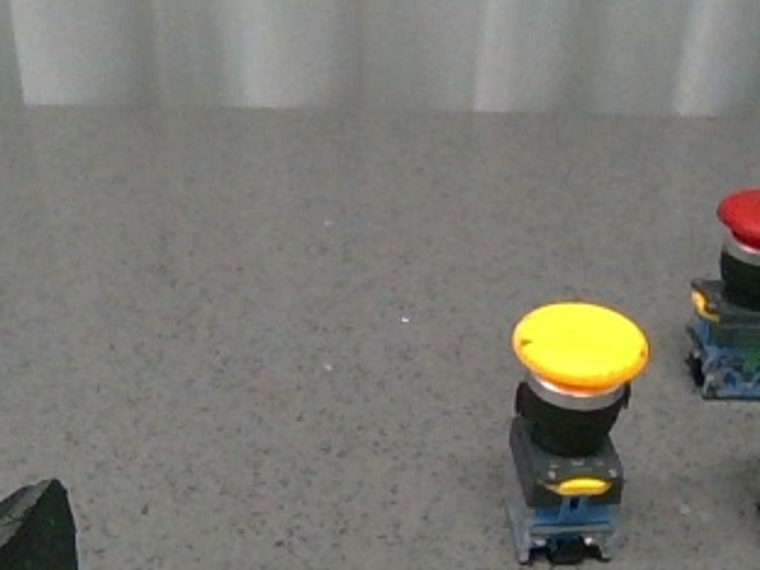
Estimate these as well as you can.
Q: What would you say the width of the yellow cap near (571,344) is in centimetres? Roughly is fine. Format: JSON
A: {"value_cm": 4}
